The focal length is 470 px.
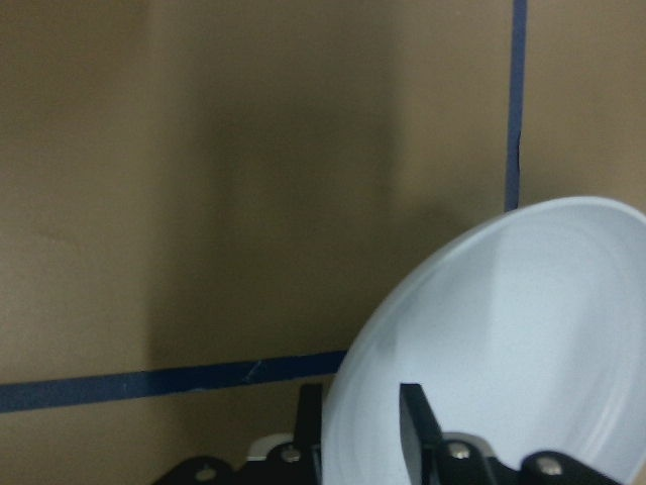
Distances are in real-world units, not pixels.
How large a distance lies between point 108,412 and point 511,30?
0.260 metres

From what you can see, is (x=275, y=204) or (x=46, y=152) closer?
(x=46, y=152)

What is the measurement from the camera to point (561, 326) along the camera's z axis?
23.0cm

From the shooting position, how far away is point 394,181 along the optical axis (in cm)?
22.0

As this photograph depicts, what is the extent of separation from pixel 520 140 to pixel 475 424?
0.147 meters

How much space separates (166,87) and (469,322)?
158mm

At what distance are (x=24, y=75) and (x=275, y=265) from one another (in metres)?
0.112

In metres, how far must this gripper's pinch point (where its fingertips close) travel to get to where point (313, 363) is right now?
0.050

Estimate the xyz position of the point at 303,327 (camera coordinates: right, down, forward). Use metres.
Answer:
(-0.010, 0.036, 0.204)

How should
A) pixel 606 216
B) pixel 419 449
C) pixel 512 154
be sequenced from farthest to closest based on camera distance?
1. pixel 512 154
2. pixel 606 216
3. pixel 419 449

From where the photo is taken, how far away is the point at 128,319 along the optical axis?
0.176m

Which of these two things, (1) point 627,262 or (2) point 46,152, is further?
(1) point 627,262

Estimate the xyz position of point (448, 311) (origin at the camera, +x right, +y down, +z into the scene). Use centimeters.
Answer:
(5.3, 2.9, 20.0)

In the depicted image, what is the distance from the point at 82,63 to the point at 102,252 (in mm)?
68

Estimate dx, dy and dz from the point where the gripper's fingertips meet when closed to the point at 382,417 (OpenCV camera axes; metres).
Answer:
(0.012, 0.017, 0.040)

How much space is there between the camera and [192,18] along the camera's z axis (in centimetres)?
18.0

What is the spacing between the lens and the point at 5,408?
16.2cm

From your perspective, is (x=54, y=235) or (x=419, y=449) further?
(x=54, y=235)

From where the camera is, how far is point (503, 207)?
0.812ft

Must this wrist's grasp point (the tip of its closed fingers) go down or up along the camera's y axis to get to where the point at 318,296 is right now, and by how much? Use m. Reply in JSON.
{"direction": "up", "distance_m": 0.034}

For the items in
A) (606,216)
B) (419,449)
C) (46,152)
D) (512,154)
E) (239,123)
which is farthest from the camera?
(512,154)

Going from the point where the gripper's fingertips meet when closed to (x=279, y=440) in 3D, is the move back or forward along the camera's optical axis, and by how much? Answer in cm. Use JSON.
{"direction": "back", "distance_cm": 4.0}

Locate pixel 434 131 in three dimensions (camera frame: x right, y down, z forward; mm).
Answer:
(53, -55, 228)

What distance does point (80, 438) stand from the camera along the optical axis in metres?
0.171

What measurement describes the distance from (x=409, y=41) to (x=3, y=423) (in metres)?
0.226

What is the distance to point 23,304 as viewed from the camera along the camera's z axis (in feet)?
0.533

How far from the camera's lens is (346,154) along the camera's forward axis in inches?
8.24
